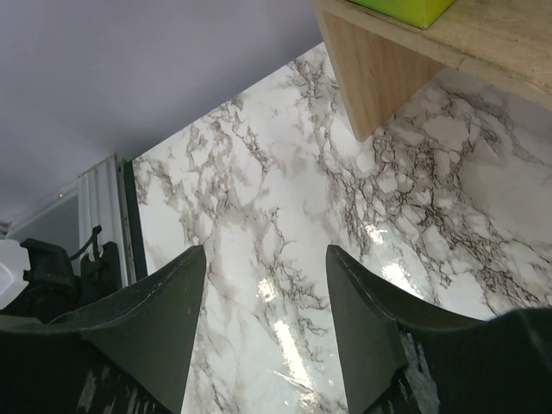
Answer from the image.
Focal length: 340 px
Input: Is pixel (172, 297) farther from the camera than pixel (281, 103)?
Output: no
Input: how far is it pixel (147, 116) to pixel (270, 388)
Measure in centimetres. Reply in plain English.
Output: It's about 49.5 cm.
Input: What's the as-the-crow-flies distance from pixel (25, 83) to pixel (172, 297), in centimetres? Reply in plain English.
Output: They're about 56.3 cm apart.
Input: How far from the camera would you say pixel (234, 273) is, in centimetres? Reply in plain English.
Output: Roughly 44.7 cm from the viewpoint.
Input: Depth of pixel (147, 116) from the viewer, in centimetres? Reply in plain English.
Output: I'd say 61.2 cm.
Input: From pixel (9, 150), how far is pixel (234, 273), in centimetres? Reply in plain English.
Output: Estimated: 46.0 cm.
